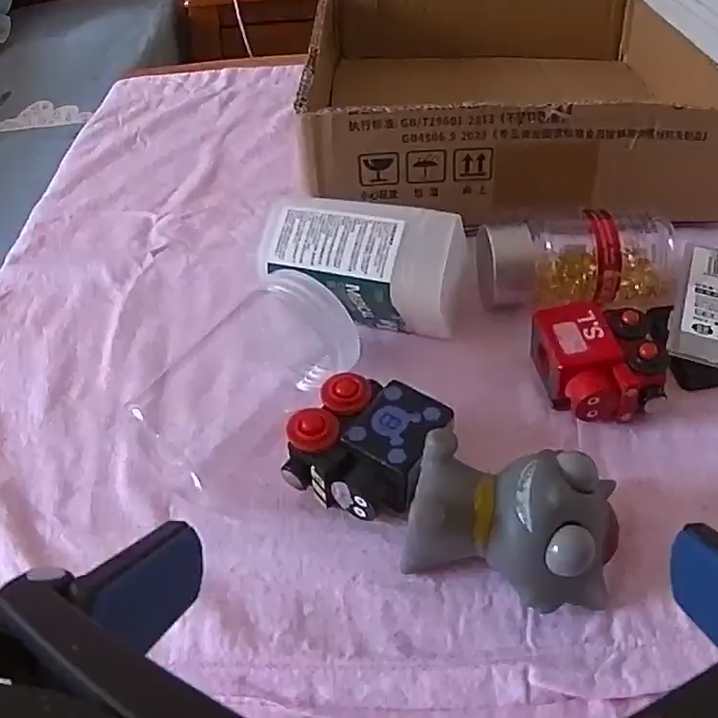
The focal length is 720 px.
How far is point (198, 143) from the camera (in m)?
0.468
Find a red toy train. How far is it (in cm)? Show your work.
Pixel: (598, 361)
Endpoints: (599, 309), (599, 420)
Size in pixels = 420 - 309 = 111 px
Real size ≈ 4.8 cm
Depth = focal length · real size / size in pixels = 720 · 4.8 / 111 = 31.1 cm
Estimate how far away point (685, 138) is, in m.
0.359
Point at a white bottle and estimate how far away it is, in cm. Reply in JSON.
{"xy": [400, 265], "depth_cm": 28.4}
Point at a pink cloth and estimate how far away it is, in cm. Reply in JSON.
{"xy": [30, 466], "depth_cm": 27.3}
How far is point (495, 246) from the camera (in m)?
0.322
